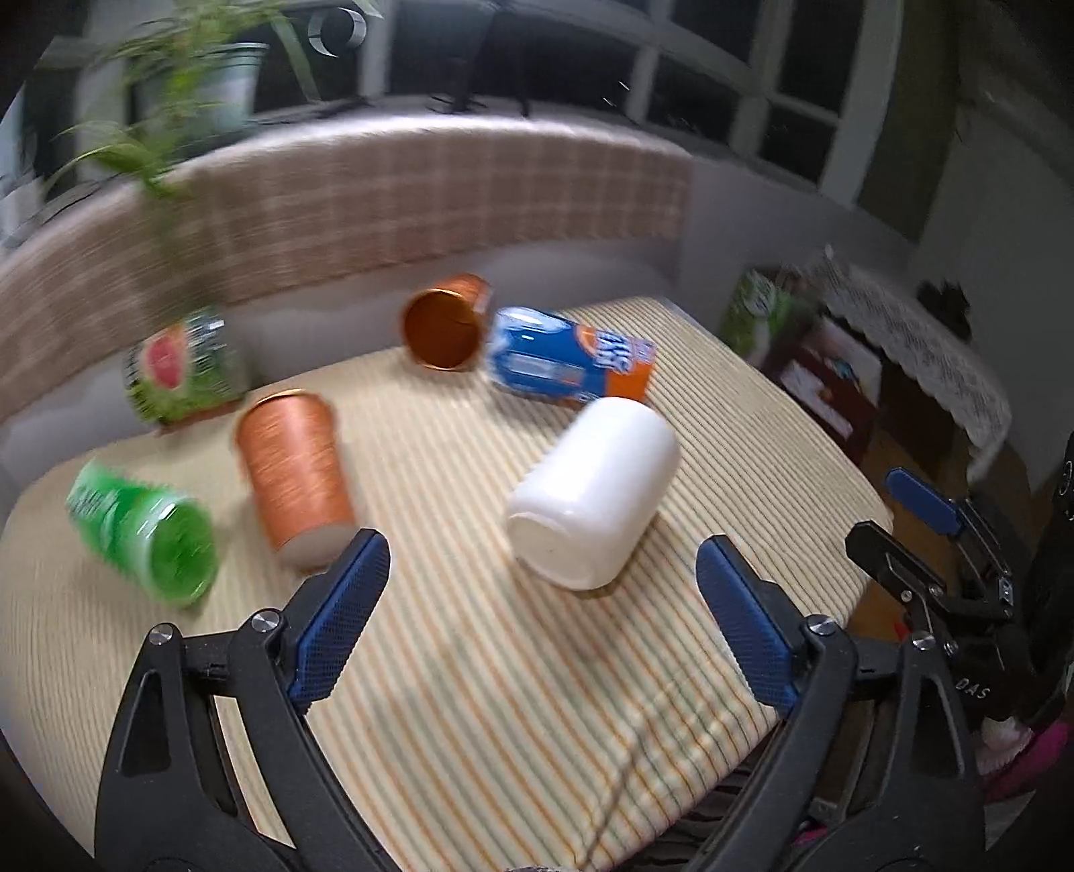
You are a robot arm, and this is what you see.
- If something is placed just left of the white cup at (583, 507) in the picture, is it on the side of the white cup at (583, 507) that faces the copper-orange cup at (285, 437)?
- Yes
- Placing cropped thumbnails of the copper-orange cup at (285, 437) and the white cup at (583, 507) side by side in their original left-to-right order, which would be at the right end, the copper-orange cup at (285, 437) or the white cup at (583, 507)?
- The white cup
